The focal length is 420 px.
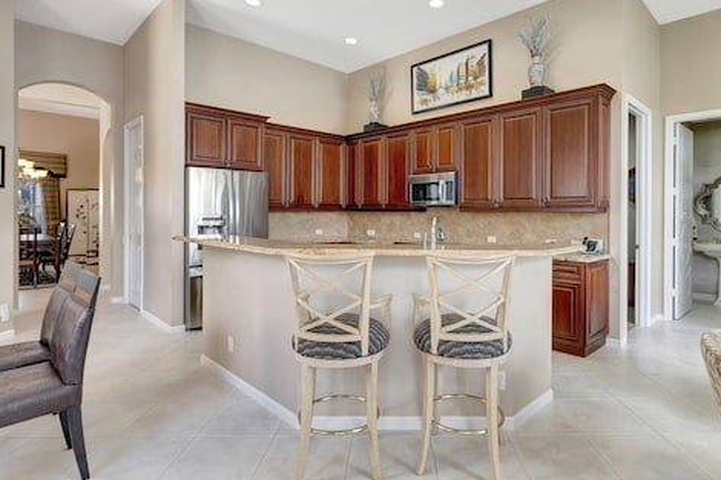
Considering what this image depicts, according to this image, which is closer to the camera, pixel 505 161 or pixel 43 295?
pixel 505 161

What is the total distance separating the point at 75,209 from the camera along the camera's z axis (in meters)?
10.3

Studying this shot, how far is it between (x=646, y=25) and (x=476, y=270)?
4.03 m

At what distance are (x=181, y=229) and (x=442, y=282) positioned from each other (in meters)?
3.23

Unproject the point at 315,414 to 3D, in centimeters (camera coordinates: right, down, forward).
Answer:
(-25, 103, 255)

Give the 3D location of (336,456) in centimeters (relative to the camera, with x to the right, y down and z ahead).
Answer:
(-11, 114, 228)

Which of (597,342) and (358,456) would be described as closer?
(358,456)

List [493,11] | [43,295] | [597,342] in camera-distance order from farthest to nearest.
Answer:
[43,295] → [493,11] → [597,342]

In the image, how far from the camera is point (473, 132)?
15.6 ft

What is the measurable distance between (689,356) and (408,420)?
2.87 metres

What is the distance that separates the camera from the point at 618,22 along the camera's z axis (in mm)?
3762

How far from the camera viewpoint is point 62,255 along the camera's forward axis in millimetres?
8205

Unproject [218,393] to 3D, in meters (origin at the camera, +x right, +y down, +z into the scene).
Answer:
(-0.98, 1.09, 3.16)

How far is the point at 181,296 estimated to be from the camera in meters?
4.77

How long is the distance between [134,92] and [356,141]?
2.93 metres

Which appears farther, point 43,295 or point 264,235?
point 43,295

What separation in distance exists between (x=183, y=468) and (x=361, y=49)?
543 centimetres

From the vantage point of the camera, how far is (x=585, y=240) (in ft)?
13.5

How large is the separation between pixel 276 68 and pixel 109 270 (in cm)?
416

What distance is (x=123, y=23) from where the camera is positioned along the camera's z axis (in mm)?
5383

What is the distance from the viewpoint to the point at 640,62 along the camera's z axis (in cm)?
417

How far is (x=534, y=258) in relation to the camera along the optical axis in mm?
2555

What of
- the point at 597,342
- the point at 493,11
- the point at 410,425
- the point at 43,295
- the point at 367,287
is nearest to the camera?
the point at 367,287
